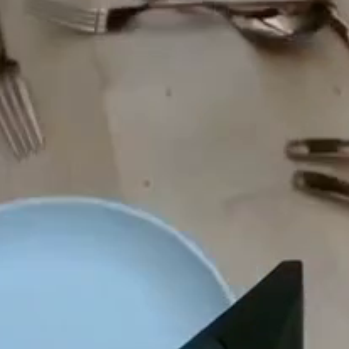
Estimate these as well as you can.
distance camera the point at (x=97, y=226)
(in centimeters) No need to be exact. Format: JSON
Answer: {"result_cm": 28}
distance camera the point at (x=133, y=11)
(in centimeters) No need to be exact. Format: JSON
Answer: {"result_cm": 38}
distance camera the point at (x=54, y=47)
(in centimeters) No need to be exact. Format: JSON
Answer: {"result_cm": 38}
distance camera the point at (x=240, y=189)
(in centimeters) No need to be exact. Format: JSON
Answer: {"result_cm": 29}
